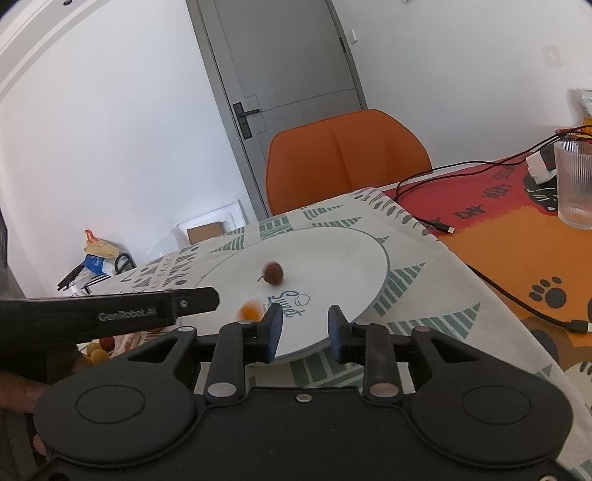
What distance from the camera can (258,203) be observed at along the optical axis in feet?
5.67

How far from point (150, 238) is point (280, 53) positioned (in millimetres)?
1490

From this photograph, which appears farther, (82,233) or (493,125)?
(82,233)

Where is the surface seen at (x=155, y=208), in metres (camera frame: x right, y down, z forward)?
(-0.995, -0.243, 1.648)

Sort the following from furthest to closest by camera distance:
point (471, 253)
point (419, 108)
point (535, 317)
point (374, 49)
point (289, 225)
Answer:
point (374, 49), point (419, 108), point (289, 225), point (471, 253), point (535, 317)

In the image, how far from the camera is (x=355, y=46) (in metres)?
1.32

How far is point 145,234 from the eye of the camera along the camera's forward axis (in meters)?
1.70

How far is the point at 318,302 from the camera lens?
26.1cm

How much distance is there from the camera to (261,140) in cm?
158.5

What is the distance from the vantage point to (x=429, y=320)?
20.0 cm

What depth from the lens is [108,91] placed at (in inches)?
50.23

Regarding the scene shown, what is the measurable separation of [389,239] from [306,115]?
1.46 m

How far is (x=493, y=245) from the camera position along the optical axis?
26.2cm

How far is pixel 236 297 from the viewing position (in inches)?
11.78

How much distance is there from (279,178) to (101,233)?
67.04 inches

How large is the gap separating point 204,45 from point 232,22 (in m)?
0.23

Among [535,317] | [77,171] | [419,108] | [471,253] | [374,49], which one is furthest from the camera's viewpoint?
[77,171]

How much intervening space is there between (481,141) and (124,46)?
207.2 cm

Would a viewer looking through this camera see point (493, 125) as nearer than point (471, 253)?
No

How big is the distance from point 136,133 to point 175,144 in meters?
0.30

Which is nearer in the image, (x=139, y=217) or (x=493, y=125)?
(x=493, y=125)

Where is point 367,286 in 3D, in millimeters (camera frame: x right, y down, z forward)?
(54, 36, 233)

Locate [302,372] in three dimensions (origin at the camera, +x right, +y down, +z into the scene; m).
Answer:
(-0.001, 0.098, 0.197)
